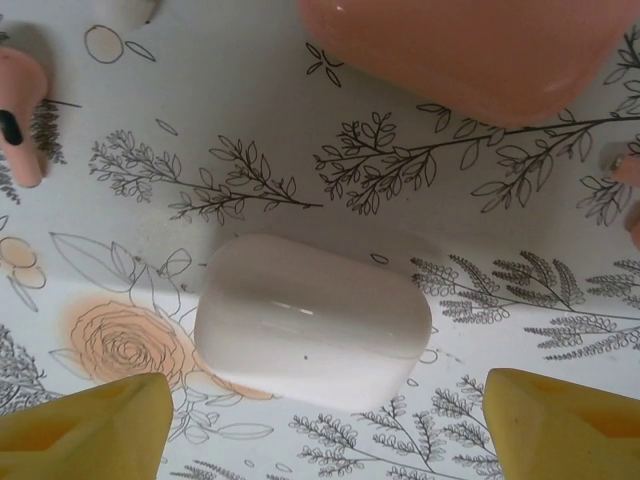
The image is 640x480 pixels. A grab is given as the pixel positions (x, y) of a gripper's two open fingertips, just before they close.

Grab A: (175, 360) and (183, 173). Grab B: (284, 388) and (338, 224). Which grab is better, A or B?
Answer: B

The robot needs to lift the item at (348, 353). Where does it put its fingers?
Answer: [[149, 272], [453, 359]]

